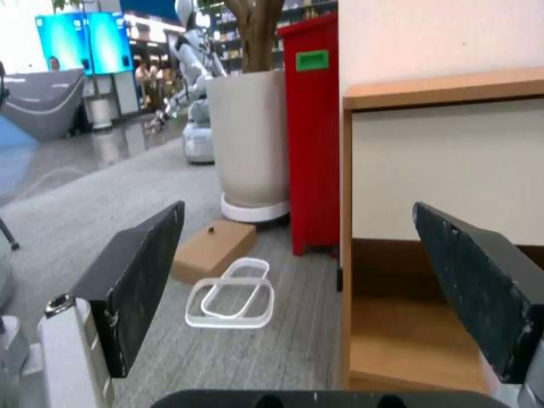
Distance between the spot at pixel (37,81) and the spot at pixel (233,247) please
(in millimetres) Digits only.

5113

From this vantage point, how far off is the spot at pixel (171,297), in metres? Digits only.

0.886

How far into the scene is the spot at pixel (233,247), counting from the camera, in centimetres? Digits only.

98.7

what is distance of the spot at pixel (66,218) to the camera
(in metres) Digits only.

1.601

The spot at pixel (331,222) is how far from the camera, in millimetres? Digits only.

954

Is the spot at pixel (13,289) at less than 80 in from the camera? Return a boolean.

True

